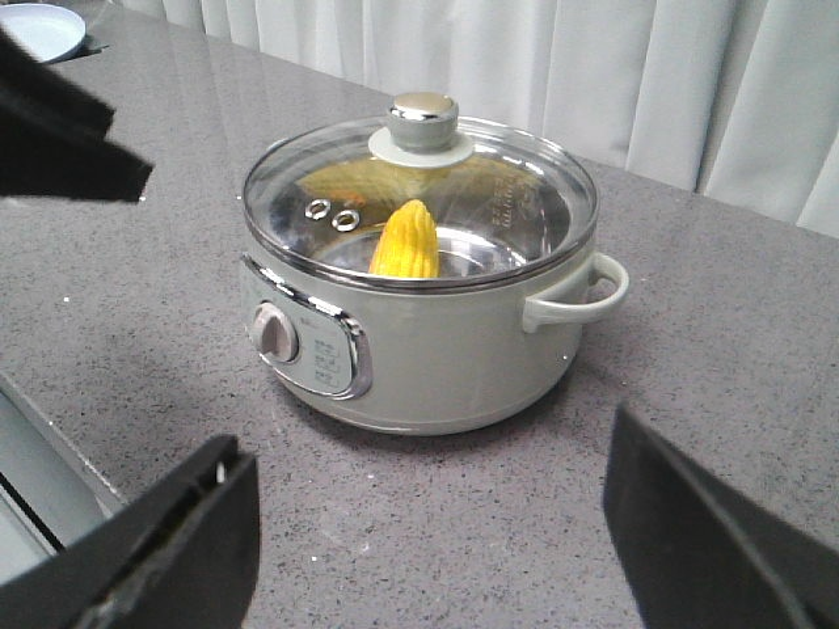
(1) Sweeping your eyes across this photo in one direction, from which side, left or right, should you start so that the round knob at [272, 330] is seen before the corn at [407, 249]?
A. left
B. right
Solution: A. left
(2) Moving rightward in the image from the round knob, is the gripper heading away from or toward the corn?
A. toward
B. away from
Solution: A. toward
